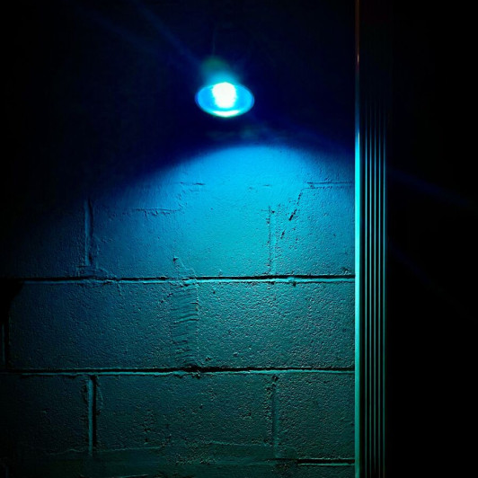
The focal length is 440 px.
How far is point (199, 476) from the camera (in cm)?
96.7
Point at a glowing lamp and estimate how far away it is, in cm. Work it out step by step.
Location: (225, 99)
Endpoints: (196, 98), (252, 101)
Span in pixels = √((252 − 196)² + (101 − 98)²) = 56 px
Real span ≈ 12.0 cm
Distance from the camera = focal length × real span / span in pixels = 440 × 12.0 / 56 = 94.3 cm
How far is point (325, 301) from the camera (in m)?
0.98
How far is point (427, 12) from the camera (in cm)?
94.2
